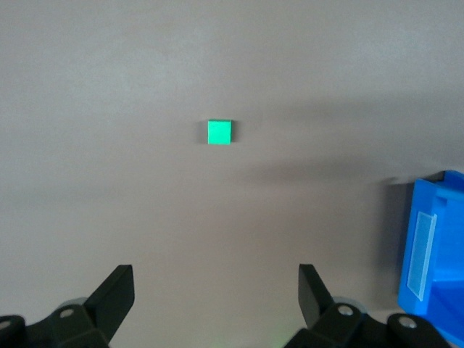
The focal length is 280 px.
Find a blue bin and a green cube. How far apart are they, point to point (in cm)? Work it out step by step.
Blue bin: pixel (423, 293), depth ≈ 45.7 cm
Green cube: pixel (220, 128), depth ≈ 43.6 cm
Difference in the image plane ≈ 42.5 cm
Depth difference = 45.7 - 43.6 = 2.1 cm
Straight-line distance = √(difference in the image plane² + depth difference²) = √(42.5² + 2.1²) = 42.6 cm
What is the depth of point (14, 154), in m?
0.484
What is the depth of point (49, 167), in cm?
48.8
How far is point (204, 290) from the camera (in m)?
0.552
